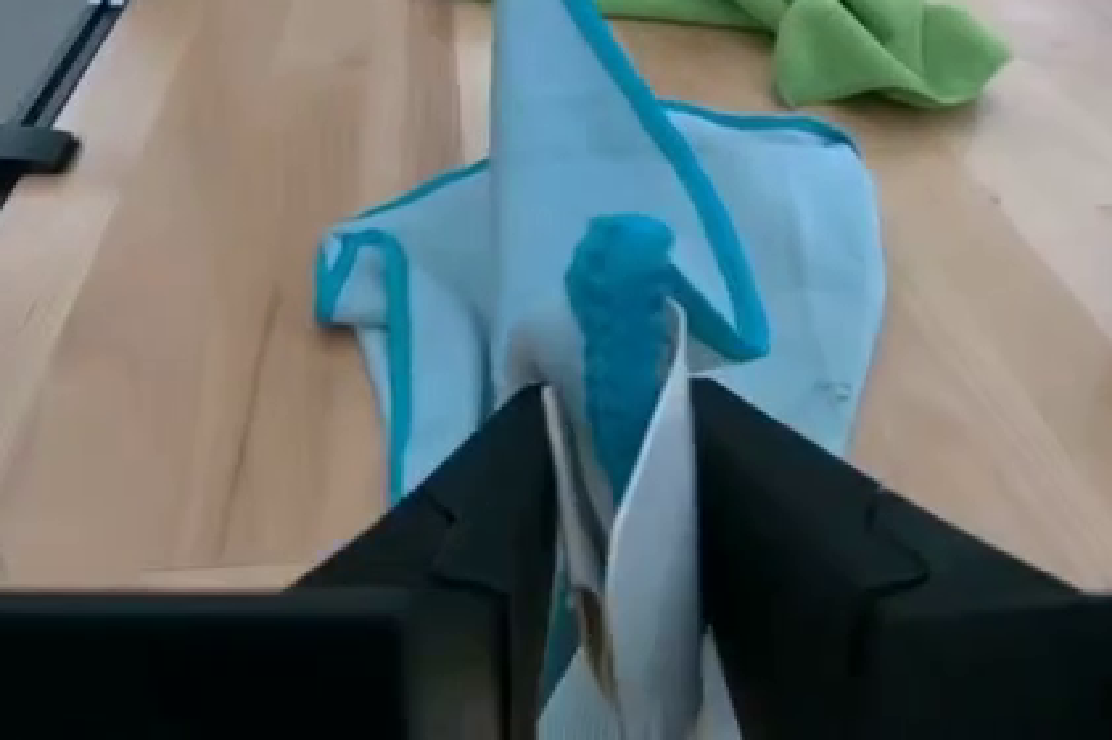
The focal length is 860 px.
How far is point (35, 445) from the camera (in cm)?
25.2
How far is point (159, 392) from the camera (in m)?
0.270
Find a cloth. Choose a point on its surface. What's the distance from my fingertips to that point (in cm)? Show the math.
Where the fingertips would meet: at (615, 414), depth ≈ 10.9 cm
Cloth: at (466, 286), depth ≈ 31.1 cm
Ahead = object depth − fingertip depth = 31.1 − 10.9 = 20.2 cm
Right of the fingertips ≈ -3.5 cm
Down from the fingertips ≈ -1.2 cm
Straight-line distance = √(ahead² + right² + down²) = √(20.2² + (-3.5)² + (-1.2)²) = 20.5 cm
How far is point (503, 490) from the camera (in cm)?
7.4
